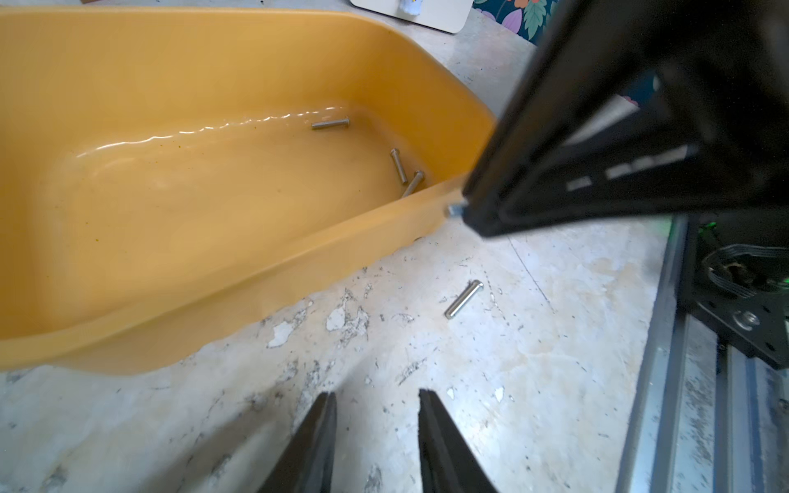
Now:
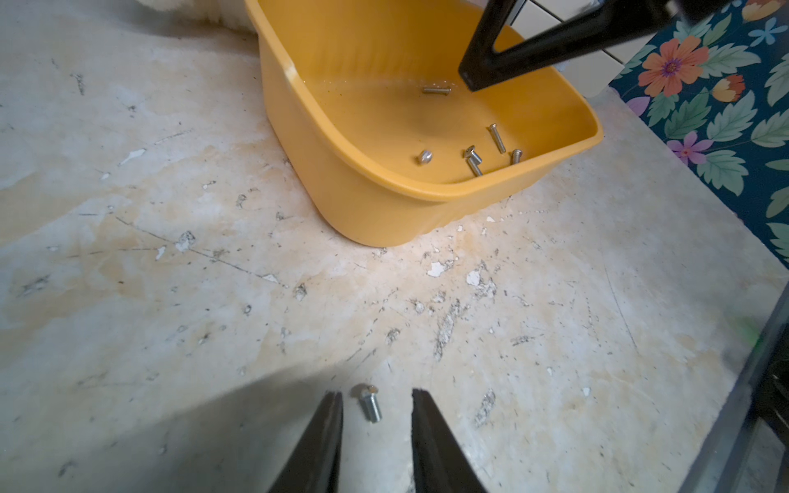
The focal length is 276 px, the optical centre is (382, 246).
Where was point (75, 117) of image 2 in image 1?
out of view
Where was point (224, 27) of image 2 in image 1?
out of view
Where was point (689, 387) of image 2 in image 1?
[613, 319]
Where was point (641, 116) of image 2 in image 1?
[519, 32]
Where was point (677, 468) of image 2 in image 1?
[615, 428]
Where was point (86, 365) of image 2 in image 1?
out of view
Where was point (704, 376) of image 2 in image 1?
[626, 296]
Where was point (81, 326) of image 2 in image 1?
out of view
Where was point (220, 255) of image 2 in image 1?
out of view
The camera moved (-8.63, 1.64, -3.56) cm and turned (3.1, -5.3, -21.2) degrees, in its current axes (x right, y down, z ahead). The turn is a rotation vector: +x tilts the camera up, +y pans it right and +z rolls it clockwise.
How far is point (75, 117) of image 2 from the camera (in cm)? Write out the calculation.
In image 1: out of view, so can't triangulate
Estimated depth ≈ 14.3 cm
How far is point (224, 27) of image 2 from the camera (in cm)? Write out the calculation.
In image 1: out of view, so can't triangulate
Estimated depth ≈ 21.4 cm
